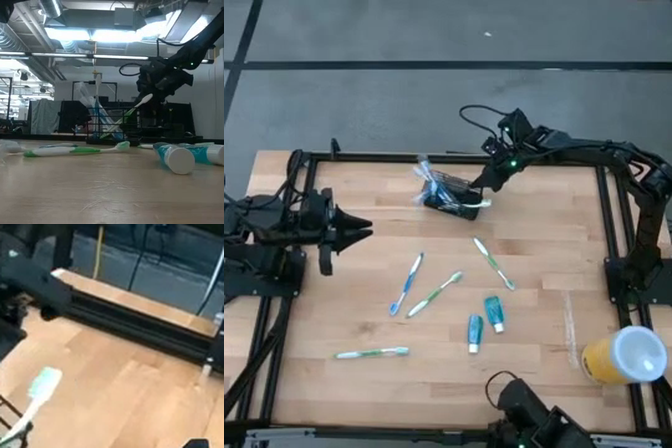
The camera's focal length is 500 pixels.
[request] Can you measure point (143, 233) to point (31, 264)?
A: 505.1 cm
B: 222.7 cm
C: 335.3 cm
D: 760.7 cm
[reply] C
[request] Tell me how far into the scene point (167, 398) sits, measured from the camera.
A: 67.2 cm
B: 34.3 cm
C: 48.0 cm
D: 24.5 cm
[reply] A
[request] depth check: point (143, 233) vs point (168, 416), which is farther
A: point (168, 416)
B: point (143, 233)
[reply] B
